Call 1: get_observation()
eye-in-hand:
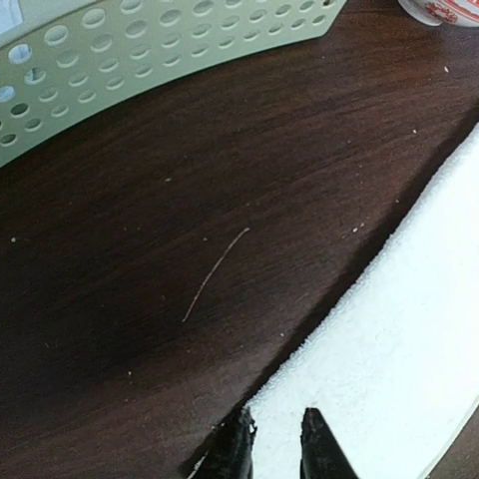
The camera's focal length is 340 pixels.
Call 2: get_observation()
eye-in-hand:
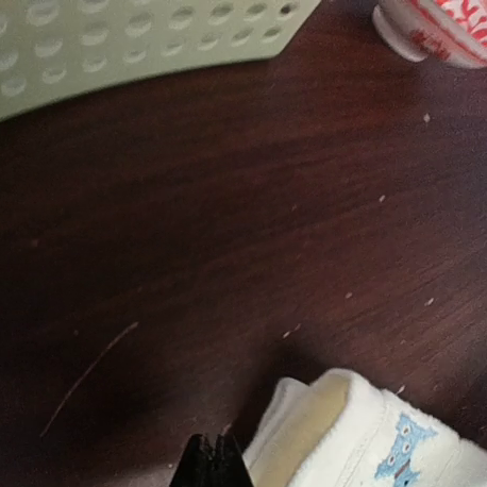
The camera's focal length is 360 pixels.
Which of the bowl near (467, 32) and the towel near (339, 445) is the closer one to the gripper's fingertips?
The towel.

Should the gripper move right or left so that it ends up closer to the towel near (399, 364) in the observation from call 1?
Right.

